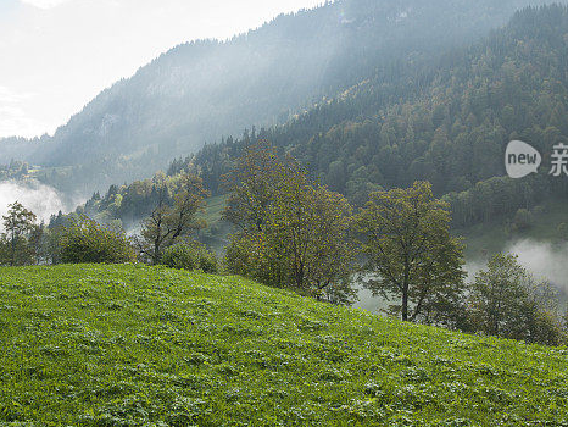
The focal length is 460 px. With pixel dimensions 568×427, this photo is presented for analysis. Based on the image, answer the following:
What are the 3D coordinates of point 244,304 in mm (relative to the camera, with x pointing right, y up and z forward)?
(-2224, -5103, 26888)

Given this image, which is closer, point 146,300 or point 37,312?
point 37,312

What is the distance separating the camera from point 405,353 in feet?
68.4

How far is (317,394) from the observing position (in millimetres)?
16023

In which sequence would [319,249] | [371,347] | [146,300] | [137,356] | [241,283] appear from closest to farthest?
1. [137,356]
2. [371,347]
3. [146,300]
4. [241,283]
5. [319,249]

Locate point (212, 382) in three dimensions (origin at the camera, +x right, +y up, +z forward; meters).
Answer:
(-2.36, -5.56, 16.09)

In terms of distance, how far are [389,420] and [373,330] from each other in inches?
400

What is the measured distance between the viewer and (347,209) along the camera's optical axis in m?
65.2

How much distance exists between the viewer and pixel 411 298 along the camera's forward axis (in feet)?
213

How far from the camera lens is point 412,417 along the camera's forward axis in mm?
14674

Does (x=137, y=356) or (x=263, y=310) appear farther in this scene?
(x=263, y=310)

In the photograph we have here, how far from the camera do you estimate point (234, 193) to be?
6650cm

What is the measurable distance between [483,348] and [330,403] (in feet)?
36.8

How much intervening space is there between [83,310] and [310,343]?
11000mm

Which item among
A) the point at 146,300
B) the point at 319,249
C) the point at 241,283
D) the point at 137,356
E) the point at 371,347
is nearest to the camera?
the point at 137,356

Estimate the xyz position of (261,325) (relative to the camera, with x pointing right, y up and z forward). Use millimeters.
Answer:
(-1085, -5404, 23295)

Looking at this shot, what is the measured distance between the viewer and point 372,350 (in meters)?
20.9

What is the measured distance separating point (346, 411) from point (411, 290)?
5230 centimetres

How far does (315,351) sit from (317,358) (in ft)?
2.53

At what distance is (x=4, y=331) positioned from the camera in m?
18.8

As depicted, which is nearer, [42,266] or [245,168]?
[42,266]

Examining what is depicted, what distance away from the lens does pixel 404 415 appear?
14.8 meters

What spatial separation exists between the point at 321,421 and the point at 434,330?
633 inches
